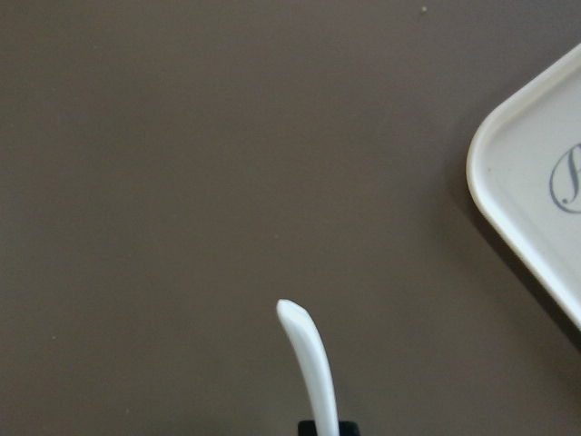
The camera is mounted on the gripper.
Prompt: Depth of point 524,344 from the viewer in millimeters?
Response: 208 mm

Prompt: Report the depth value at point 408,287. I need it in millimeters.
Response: 220 mm

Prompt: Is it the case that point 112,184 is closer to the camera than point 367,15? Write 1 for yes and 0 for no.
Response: 0

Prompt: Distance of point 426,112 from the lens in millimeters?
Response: 215 mm

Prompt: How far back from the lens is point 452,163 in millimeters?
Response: 213 mm

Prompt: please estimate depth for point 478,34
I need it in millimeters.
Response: 208 mm

